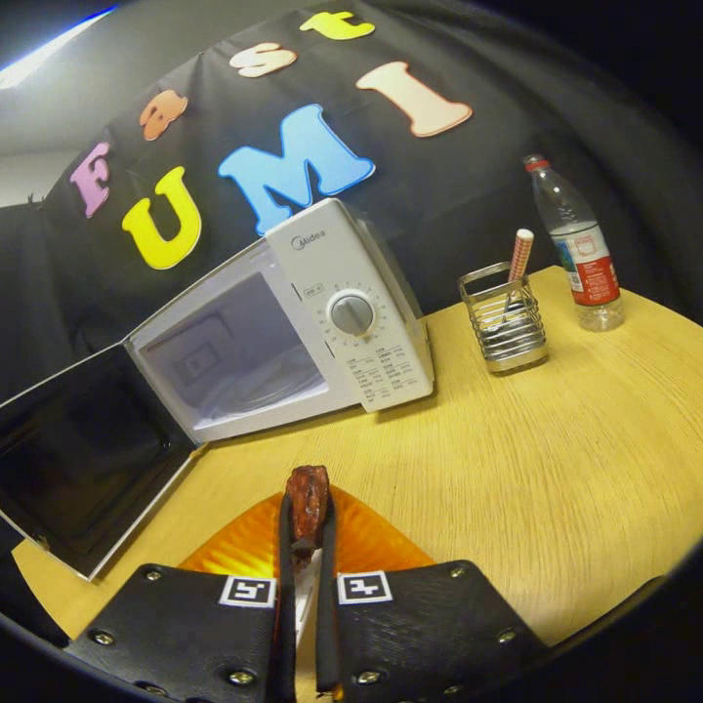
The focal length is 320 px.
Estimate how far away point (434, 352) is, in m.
0.410
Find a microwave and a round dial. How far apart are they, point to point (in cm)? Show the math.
Microwave: pixel (308, 289), depth ≈ 28.3 cm
Round dial: pixel (351, 310), depth ≈ 27.8 cm
Gap in the image plane ≈ 4.5 cm
Depth gap = 28.3 − 27.8 = 0.5 cm
Straight-line distance = √(gap in the image plane² + depth gap²) = √(4.5² + 0.5²) = 4.5 cm
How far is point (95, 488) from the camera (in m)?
0.315
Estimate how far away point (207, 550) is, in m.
0.083
